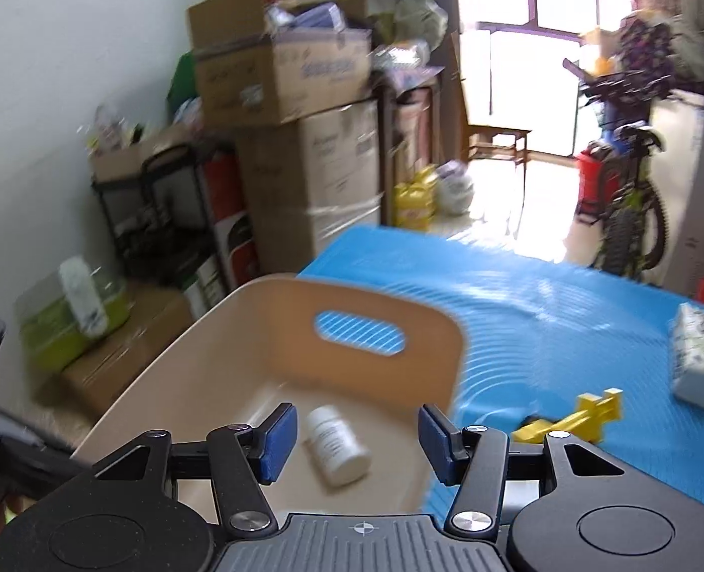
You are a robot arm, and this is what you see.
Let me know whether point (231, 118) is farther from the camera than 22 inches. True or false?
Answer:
true
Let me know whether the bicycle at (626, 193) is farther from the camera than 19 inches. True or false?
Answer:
true
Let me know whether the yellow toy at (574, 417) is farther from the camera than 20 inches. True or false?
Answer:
false
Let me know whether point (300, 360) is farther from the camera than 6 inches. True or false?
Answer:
true
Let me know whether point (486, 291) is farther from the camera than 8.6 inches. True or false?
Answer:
true
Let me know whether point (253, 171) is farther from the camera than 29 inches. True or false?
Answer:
true
